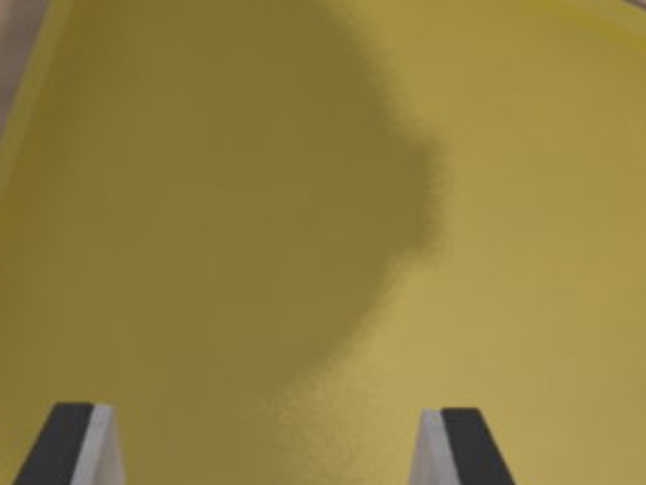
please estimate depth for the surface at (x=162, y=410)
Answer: About 16.1 centimetres.
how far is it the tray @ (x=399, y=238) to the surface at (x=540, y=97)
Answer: Around 4.2 centimetres, point to point.
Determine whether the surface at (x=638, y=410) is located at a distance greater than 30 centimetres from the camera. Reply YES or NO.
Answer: NO
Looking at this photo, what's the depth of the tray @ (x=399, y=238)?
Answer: Depth: 15.5 centimetres.
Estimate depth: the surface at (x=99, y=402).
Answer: It's 16.1 centimetres away.
